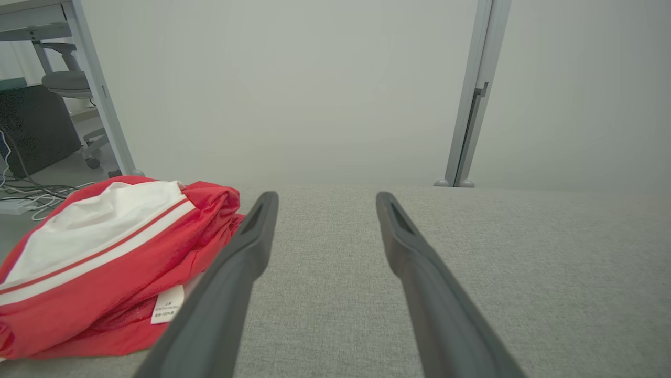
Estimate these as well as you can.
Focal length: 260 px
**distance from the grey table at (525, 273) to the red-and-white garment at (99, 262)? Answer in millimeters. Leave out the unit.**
396

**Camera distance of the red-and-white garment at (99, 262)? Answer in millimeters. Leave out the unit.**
213

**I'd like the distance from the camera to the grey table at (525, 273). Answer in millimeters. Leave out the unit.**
251

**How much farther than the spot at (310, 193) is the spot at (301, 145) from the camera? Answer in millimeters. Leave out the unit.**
301

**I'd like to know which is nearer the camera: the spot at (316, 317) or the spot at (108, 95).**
spot at (316, 317)

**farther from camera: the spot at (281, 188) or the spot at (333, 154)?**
spot at (333, 154)

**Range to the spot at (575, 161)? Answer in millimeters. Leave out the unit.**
664

